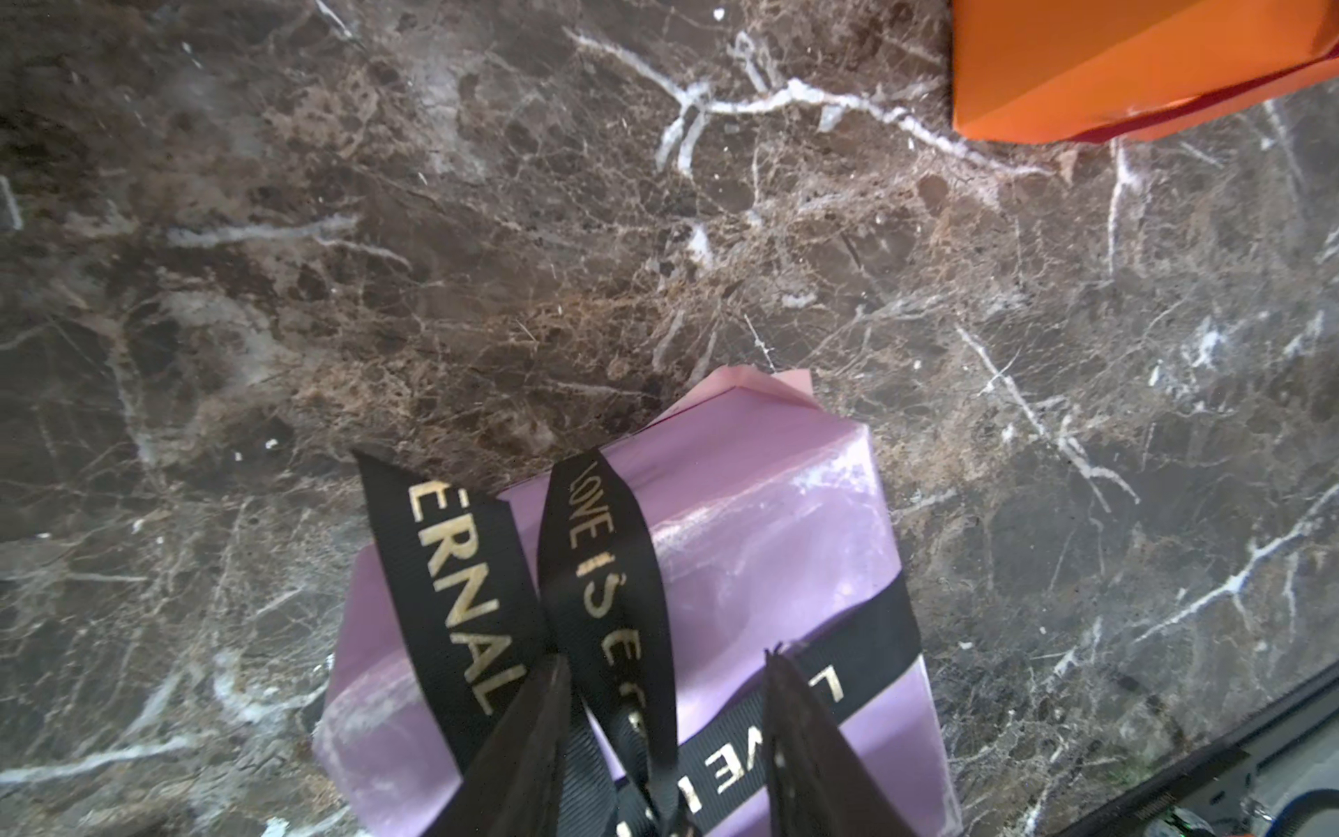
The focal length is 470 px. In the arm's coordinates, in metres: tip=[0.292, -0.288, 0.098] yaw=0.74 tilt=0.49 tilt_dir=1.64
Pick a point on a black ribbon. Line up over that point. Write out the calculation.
Black ribbon: at (601, 550)
Where the gripper would land: (664, 682)
Gap right in the image ≈ -0.011 m
Gap up in the image ≈ 0.025 m
Image right, in the arm's axes = (cos(yaw), sin(yaw)) = (cos(0.74), sin(0.74)) = (0.738, 0.674)
Image up, in the arm's axes = (-sin(yaw), cos(yaw)) = (-0.674, 0.738)
Move = gap right · image right + gap up · image up = -0.011 · (0.738, 0.674) + 0.025 · (-0.674, 0.738) = (-0.025, 0.011) m
Target = tip + move = (0.292, -0.288) + (-0.025, 0.011) = (0.267, -0.277) m
Distance to move = √((-0.025)² + 0.011²) = 0.027 m
Already lined up (within 0.02 m)? 0.027 ≥ 0.02, so no
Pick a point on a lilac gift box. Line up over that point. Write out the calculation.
Lilac gift box: at (760, 508)
Where the gripper would land: (664, 682)
Gap right in the image ≈ 0.025 m
Gap up in the image ≈ 0.030 m
Image right, in the arm's axes = (cos(yaw), sin(yaw)) = (cos(0.74), sin(0.74)) = (0.738, 0.674)
Image up, in the arm's axes = (-sin(yaw), cos(yaw)) = (-0.674, 0.738)
Move = gap right · image right + gap up · image up = 0.025 · (0.738, 0.674) + 0.030 · (-0.674, 0.738) = (-0.002, 0.039) m
Target = tip + move = (0.292, -0.288) + (-0.002, 0.039) = (0.290, -0.249) m
Distance to move = √((-0.002)² + 0.039²) = 0.039 m
Already lined up (within 0.02 m)? 0.039 ≥ 0.02, so no
